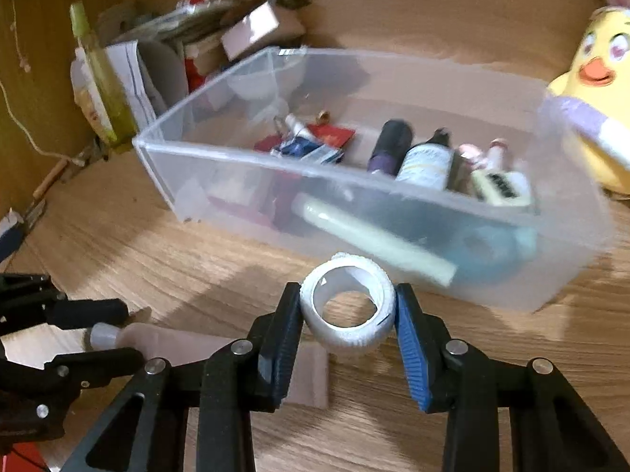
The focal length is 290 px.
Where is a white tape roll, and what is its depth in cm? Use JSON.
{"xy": [346, 272], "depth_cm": 12.3}
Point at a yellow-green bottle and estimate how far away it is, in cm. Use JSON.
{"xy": [118, 101], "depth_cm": 25.9}
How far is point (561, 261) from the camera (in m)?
0.096
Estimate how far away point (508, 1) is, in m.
0.207
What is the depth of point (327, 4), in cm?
27.6
